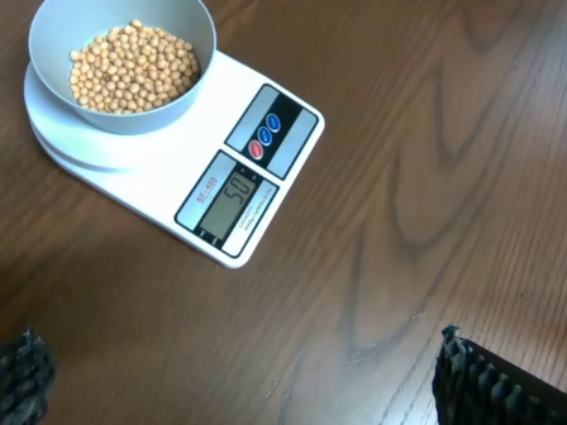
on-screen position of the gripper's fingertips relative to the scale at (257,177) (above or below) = below
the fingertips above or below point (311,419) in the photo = above
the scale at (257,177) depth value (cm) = 32.0
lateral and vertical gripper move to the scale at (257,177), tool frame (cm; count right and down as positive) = (+0.8, +4.3)
